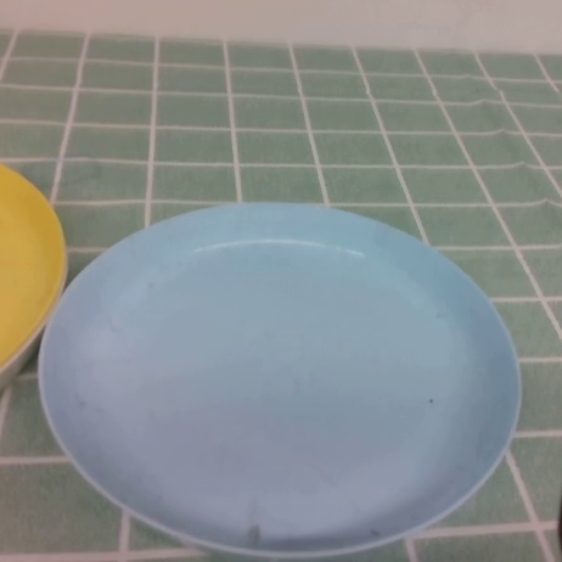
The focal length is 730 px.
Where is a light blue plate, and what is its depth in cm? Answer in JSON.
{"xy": [277, 380], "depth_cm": 30.1}
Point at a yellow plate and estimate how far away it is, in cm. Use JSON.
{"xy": [3, 234], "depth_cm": 33.9}
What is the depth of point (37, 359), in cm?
29.6
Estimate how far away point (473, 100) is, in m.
0.499
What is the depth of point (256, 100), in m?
0.461
